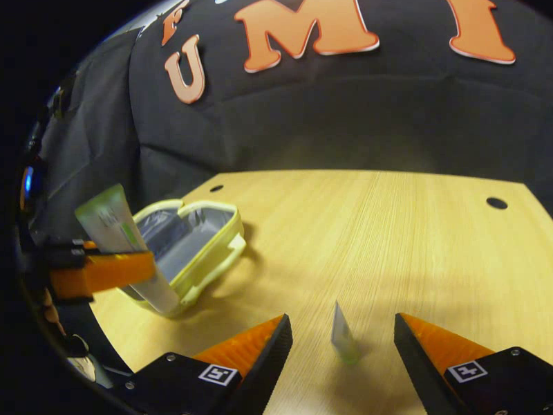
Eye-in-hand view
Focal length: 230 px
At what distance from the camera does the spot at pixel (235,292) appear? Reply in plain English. The spot at pixel (235,292) is at a depth of 33.7 cm.
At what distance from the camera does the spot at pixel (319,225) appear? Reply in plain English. The spot at pixel (319,225) is at a depth of 43.9 cm.
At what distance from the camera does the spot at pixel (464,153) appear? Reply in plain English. The spot at pixel (464,153) is at a depth of 42.6 cm.
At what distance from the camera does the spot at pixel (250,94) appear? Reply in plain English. The spot at pixel (250,94) is at a depth of 61.7 cm.
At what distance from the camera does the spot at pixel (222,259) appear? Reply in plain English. The spot at pixel (222,259) is at a depth of 38.6 cm.
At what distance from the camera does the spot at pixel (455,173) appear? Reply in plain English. The spot at pixel (455,173) is at a depth of 48.0 cm.
